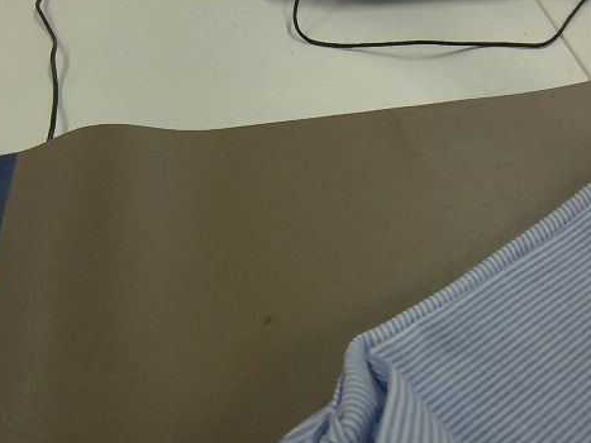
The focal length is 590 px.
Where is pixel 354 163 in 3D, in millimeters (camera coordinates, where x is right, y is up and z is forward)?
(29, 28, 290)

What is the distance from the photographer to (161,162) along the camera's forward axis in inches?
11.61

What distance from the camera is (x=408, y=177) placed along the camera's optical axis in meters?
0.28

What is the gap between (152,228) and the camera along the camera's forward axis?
10.65 inches

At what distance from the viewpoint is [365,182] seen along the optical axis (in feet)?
0.92

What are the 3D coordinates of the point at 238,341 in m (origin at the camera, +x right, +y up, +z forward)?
(-0.022, -0.047, 0.233)

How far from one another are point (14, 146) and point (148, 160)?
22.3cm

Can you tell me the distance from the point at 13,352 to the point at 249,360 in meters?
0.09

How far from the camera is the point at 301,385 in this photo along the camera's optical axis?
8.67 inches

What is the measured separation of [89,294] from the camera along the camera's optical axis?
0.25m

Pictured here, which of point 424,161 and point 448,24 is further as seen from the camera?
point 448,24

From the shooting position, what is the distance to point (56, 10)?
0.58 meters

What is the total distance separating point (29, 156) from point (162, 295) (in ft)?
0.37

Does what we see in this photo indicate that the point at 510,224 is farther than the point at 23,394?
Yes

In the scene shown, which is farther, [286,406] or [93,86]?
[93,86]

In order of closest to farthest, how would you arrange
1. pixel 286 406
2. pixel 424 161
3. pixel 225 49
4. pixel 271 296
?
1. pixel 286 406
2. pixel 271 296
3. pixel 424 161
4. pixel 225 49

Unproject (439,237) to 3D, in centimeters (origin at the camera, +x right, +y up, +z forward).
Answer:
(6.4, -0.7, 25.9)

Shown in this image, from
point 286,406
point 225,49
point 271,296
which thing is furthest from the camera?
point 225,49

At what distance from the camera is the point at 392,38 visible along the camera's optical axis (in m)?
0.53

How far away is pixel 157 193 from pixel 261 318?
0.282 feet

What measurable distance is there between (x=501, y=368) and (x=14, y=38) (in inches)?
20.53

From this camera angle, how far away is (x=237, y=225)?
26.9 centimetres

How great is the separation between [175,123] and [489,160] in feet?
0.89
